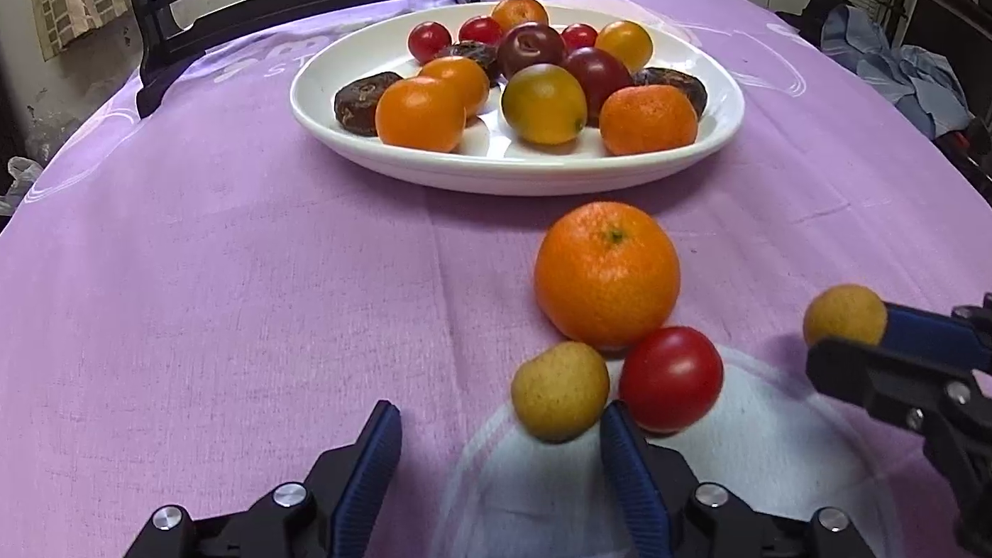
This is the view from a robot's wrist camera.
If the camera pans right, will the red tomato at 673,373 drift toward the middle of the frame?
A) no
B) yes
B
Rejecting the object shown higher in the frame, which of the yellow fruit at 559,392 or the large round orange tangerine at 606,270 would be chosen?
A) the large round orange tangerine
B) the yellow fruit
B
